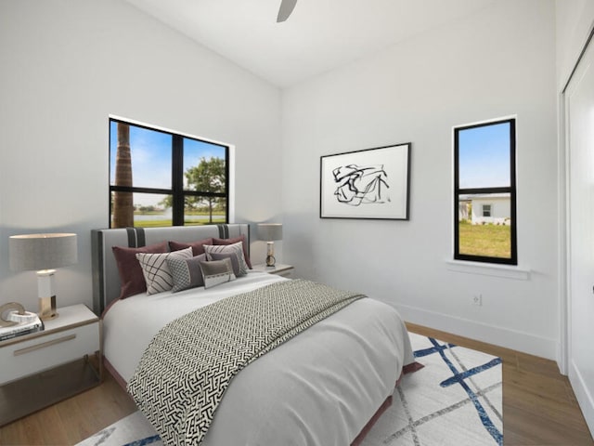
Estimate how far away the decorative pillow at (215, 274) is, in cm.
251.6
